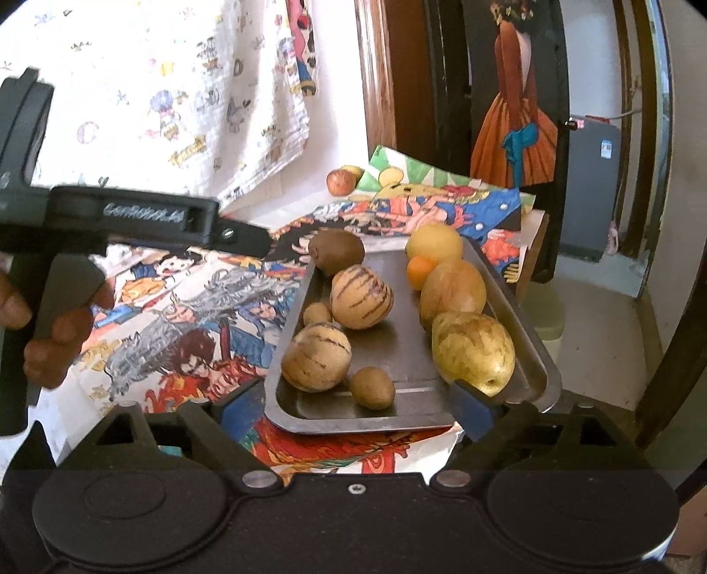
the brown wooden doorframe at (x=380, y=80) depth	0.610 m
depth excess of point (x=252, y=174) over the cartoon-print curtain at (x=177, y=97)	0.174 m
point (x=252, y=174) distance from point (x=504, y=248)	0.437 m
